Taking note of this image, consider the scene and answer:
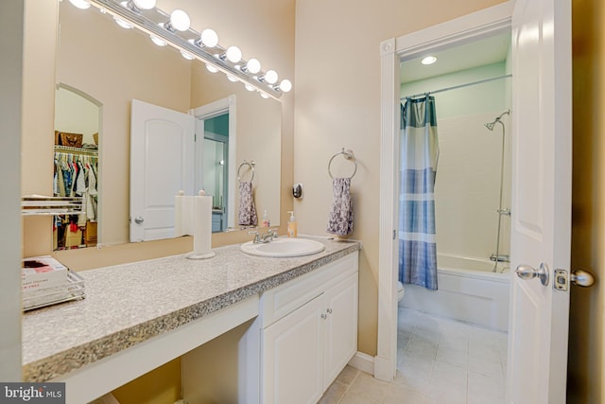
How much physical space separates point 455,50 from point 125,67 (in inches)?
115

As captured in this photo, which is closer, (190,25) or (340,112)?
(190,25)

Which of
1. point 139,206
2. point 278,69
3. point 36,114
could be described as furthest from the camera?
point 278,69

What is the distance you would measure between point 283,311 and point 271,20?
199cm

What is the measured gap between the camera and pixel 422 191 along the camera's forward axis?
2.63 meters

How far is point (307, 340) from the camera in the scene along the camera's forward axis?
4.04 feet

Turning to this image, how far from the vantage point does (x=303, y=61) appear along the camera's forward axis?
6.75 feet

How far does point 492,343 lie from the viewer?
2.05m

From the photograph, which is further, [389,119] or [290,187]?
[290,187]

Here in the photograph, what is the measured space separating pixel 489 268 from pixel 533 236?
2.27 m

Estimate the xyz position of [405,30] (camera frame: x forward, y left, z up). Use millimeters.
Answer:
(1621, -656, 1094)

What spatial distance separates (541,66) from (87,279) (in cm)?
174

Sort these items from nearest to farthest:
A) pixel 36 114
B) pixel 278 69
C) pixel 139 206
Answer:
1. pixel 36 114
2. pixel 139 206
3. pixel 278 69

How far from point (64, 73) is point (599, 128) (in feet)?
5.90

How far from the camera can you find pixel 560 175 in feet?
2.31

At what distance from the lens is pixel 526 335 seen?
995 millimetres

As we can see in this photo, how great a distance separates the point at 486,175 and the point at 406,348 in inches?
81.5

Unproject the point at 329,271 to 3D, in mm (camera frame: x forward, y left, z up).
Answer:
(1433, -152, -390)

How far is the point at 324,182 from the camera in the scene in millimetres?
1951

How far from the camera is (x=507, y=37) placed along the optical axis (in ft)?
7.68

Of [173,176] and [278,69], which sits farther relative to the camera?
[278,69]

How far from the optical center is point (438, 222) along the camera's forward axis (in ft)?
10.2

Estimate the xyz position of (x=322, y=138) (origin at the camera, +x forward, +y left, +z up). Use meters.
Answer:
(1.95, -0.16, 0.49)
